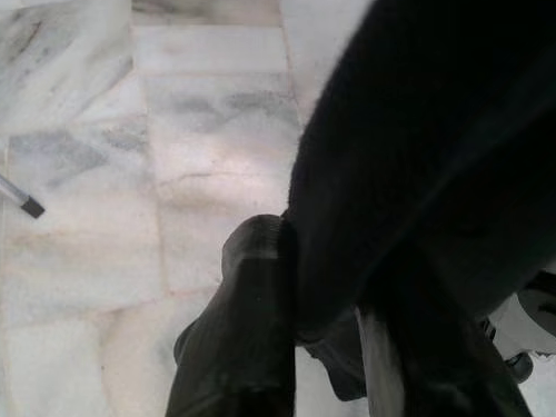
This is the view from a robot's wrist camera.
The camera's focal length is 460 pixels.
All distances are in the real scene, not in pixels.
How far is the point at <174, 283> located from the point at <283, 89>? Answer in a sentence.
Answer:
The Euclidean distance from the point at <174, 283> to the point at <283, 89> measures 421 mm.
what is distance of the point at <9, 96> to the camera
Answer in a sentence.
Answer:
In this image, the depth of the point at <9, 96> is roughly 904 mm.
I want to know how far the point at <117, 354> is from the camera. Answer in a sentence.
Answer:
The point at <117, 354> has a depth from the camera of 733 mm.
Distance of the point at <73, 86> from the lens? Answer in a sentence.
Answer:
In camera coordinates, the point at <73, 86> has a depth of 905 mm.
